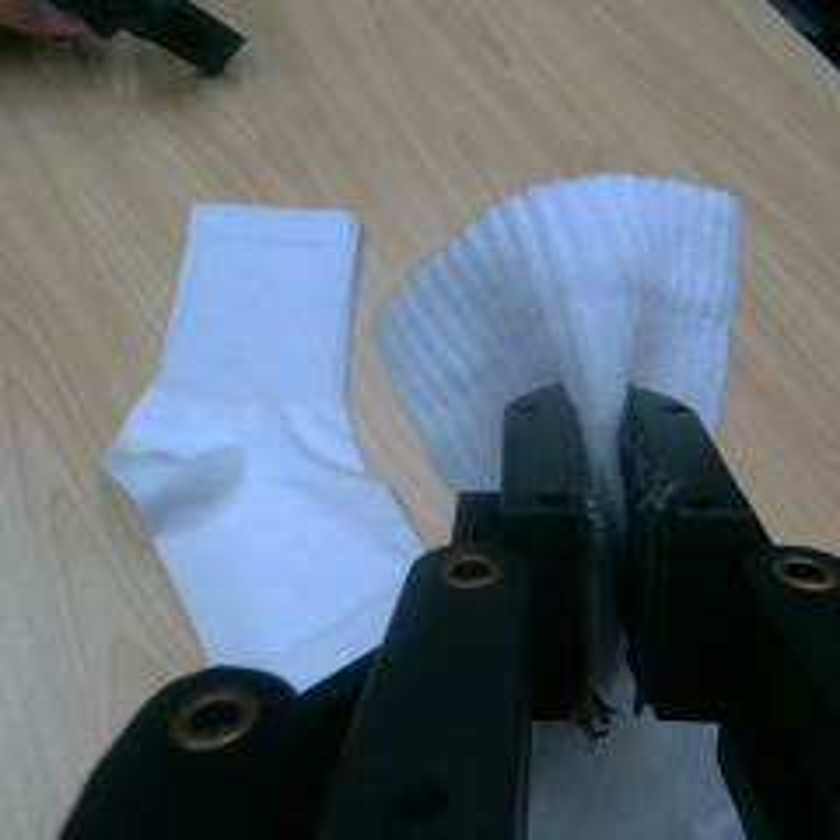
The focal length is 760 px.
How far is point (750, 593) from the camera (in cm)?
7.0
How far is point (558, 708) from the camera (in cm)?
8.1
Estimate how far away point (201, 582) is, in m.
0.26
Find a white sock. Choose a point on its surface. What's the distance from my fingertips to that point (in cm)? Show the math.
Where the fingertips would meet: pixel (576, 463), depth ~ 11.2 cm
White sock: pixel (288, 544), depth ~ 26.9 cm
Ahead = object depth - fingertip depth = 26.9 - 11.2 = 15.7 cm
Right of the fingertips ~ -9.0 cm
Down from the fingertips ~ 3.8 cm
Straight-line distance = sqrt(ahead**2 + right**2 + down**2) = sqrt(15.7**2 + (-9.0)**2 + 3.8**2) = 18.5 cm
